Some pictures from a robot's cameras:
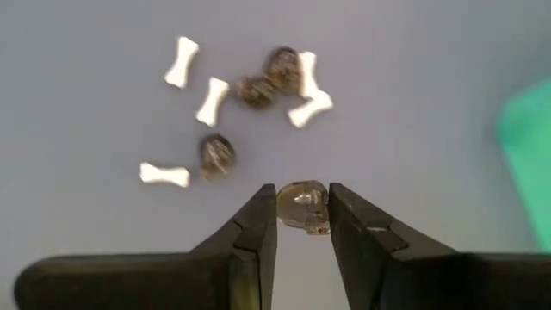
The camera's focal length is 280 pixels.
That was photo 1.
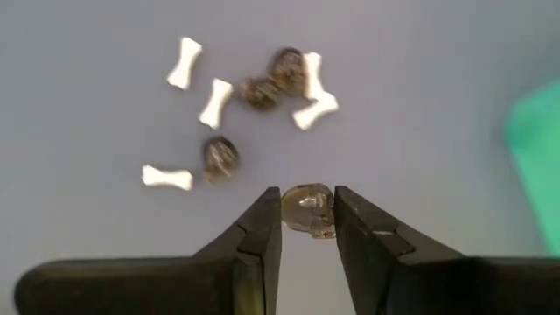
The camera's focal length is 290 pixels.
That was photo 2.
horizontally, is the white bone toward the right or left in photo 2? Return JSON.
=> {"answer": "left"}
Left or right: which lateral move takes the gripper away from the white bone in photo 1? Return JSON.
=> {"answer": "right"}
